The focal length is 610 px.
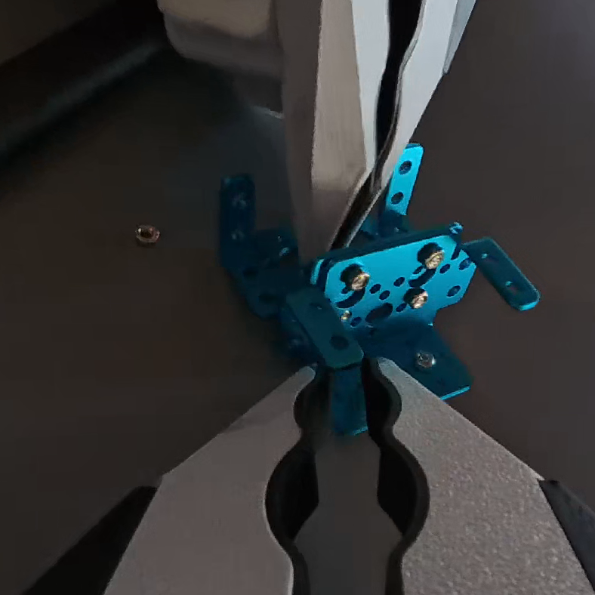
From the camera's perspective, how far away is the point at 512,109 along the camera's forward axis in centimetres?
24.2

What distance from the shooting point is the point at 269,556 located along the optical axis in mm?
78

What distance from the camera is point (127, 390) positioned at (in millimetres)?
146

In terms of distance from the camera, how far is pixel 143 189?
175 millimetres

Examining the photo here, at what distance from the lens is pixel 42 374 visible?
14.2 cm

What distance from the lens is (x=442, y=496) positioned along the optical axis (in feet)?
0.285

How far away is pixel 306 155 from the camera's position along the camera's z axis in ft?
0.469
